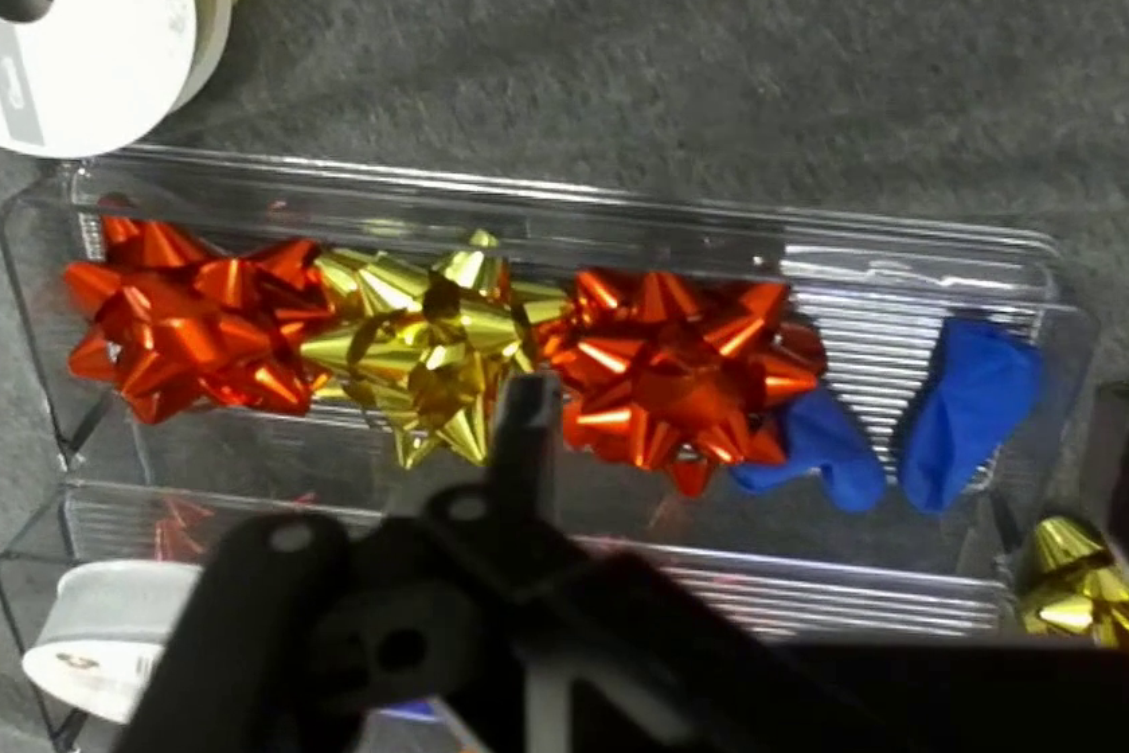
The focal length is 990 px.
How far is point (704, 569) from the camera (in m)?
0.28
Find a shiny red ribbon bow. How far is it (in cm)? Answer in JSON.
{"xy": [203, 316], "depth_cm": 24.2}
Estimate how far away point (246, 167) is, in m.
0.25
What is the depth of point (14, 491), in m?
0.32
